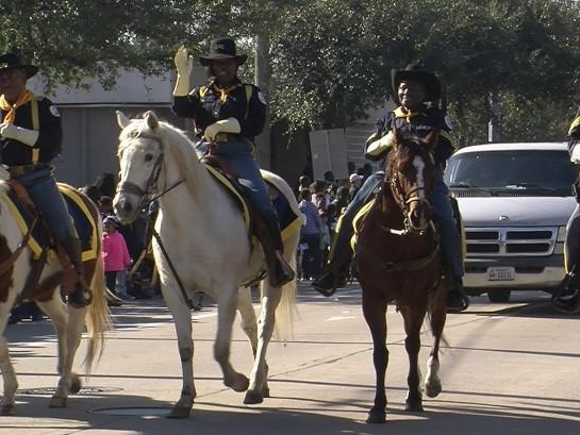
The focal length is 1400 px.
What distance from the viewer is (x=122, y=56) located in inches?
1112

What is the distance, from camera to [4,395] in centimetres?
1097

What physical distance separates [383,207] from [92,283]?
3.05 metres

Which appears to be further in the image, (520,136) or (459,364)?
(520,136)

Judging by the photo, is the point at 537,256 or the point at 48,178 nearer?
the point at 48,178

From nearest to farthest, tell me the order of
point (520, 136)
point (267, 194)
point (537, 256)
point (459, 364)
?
point (267, 194), point (459, 364), point (537, 256), point (520, 136)

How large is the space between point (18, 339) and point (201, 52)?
12.6 metres

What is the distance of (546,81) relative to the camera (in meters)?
42.7

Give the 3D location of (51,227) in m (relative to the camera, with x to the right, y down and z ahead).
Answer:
(-2.00, 0.08, 11.71)

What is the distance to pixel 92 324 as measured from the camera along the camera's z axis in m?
12.5

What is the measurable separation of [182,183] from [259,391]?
1.86m

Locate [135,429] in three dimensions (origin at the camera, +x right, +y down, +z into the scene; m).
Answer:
(-1.12, 1.54, 10.19)

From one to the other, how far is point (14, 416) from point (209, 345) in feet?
20.0

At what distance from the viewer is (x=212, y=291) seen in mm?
11050

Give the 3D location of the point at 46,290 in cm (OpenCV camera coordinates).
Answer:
(-209, 63, 1198)

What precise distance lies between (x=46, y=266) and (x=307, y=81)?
96.7 ft

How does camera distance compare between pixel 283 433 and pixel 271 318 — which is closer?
pixel 283 433

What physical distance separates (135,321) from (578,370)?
836 cm

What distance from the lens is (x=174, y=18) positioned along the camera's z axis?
27.6 metres

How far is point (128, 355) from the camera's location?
1568 centimetres

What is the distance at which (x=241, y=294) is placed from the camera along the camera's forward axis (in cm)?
1232

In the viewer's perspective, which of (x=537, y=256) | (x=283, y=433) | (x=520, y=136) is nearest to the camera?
(x=283, y=433)

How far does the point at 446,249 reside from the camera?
447 inches
